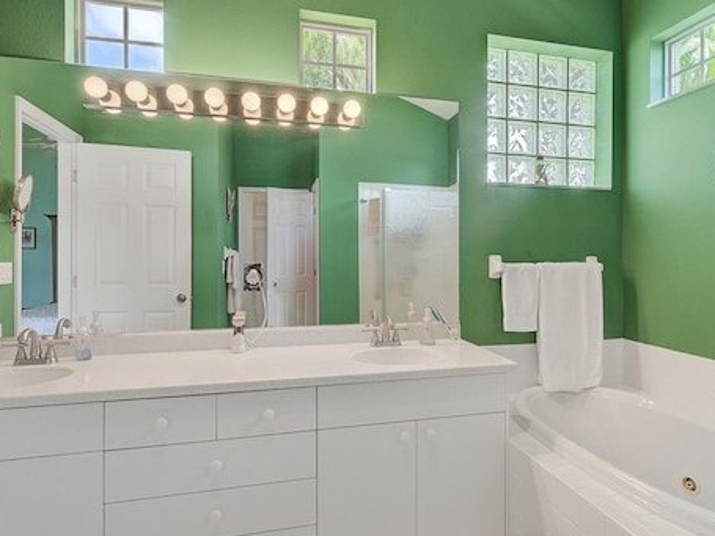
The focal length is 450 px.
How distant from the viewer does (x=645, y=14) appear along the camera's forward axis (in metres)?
2.45

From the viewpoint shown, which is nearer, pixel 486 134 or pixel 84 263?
pixel 84 263

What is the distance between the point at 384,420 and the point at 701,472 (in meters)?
1.45

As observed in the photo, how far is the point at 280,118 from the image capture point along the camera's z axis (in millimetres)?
2183

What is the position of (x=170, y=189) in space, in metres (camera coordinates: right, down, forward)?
(-0.83, -0.35, 2.05)

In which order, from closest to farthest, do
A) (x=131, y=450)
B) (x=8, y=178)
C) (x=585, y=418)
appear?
(x=131, y=450)
(x=8, y=178)
(x=585, y=418)

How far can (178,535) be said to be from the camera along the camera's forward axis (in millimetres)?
1602

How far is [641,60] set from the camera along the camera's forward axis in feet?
8.11

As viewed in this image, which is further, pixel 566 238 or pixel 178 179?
pixel 566 238

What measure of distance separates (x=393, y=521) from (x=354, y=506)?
17 cm

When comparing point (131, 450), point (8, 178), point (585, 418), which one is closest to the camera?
point (131, 450)

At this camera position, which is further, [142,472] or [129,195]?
[129,195]

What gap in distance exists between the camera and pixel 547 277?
2.44 meters

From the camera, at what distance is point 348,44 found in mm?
2354

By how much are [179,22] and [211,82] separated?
1.05ft

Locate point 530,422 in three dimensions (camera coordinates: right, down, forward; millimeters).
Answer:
(779, 691, 2004)

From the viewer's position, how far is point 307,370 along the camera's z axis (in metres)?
1.75

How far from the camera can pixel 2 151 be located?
76.9 inches

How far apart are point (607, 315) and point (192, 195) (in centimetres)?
240

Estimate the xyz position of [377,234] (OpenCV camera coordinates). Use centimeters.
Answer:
(11, -17, 227)

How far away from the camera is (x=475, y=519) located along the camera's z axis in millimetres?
1852

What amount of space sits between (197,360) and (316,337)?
0.56 metres

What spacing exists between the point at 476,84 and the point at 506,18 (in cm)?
43
